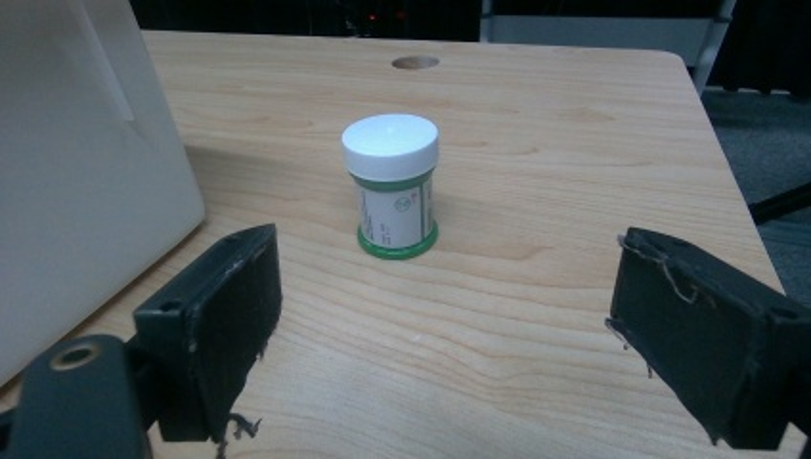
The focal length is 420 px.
- how wide the white lid located at (x=389, y=140) is?
- To grasp the white lid located at (x=389, y=140), the gripper must open about 3.7 centimetres.
- Along the viewing direction, how far away is the white lid located at (x=389, y=140)?
- From the viewpoint of this photo, the white lid located at (x=389, y=140) is 16.8 centimetres away.
